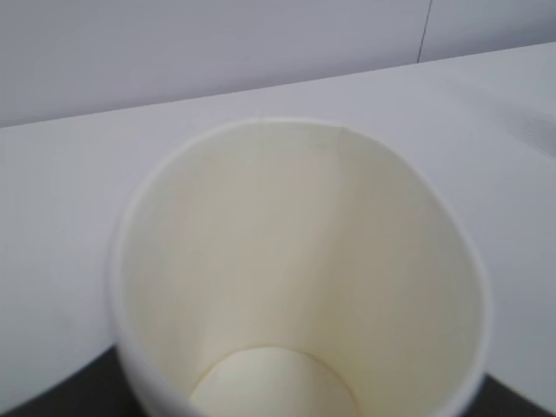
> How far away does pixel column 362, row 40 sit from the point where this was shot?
Roughly 40.2 cm.
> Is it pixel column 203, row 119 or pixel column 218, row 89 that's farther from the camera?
Pixel column 218, row 89 is further away.
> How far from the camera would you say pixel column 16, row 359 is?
I'd say 13.5 cm.
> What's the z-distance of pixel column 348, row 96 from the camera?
Looks like 34.5 cm.
